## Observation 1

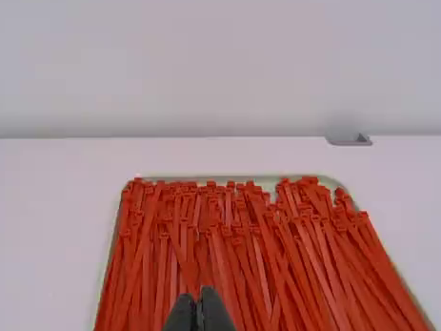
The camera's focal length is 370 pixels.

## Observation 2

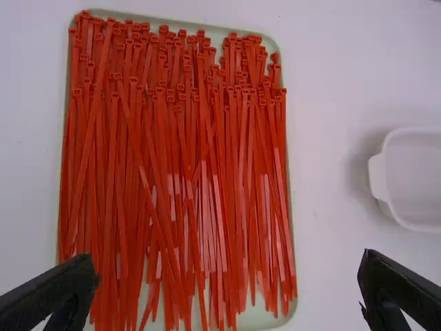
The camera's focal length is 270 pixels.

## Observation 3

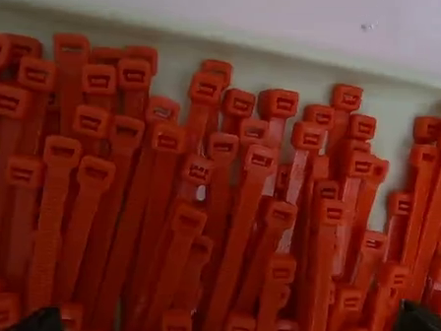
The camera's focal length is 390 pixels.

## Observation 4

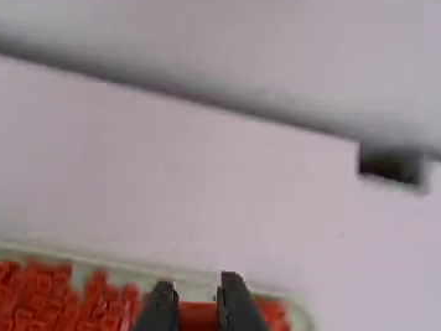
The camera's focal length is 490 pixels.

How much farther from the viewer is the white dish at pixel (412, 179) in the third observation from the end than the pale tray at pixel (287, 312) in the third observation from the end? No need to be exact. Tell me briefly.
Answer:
0.08 m farther.
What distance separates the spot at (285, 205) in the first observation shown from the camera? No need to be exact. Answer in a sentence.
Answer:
The camera is 0.42 m from the spot at (285, 205) in the first observation shown.
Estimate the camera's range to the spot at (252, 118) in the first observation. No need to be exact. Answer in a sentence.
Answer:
I'd say 0.59 m.
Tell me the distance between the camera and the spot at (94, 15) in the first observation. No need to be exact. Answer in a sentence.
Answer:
I'd say 0.49 m.
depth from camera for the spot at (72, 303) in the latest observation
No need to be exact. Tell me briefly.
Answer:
Around 0.31 m.
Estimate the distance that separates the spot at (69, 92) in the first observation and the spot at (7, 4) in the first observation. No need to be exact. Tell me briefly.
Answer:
Roughly 0.14 m.
